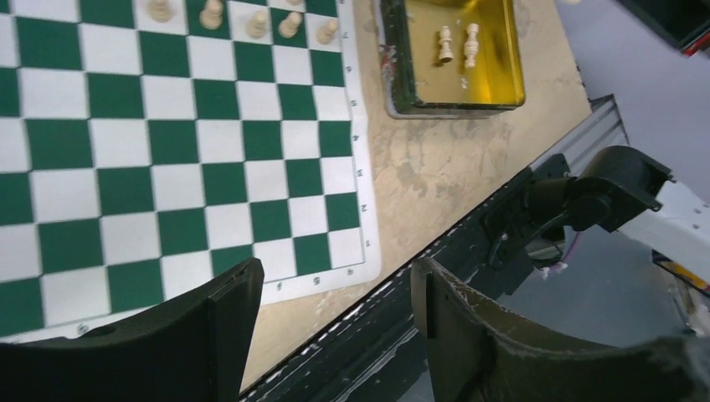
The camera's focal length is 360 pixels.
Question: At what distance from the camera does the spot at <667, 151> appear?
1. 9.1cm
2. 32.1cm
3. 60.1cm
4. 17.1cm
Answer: 3. 60.1cm

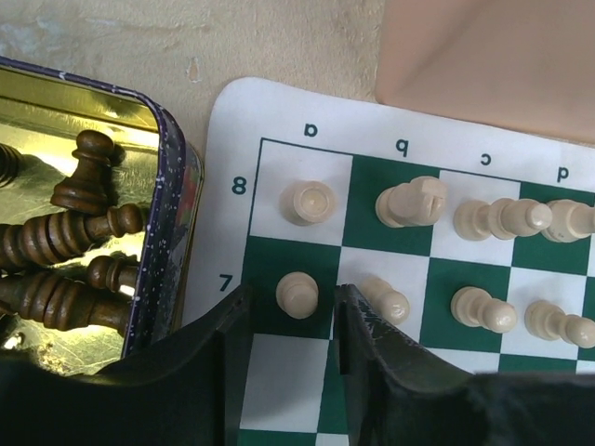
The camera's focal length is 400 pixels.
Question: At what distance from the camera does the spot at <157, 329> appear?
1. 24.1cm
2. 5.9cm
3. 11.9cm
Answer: 3. 11.9cm

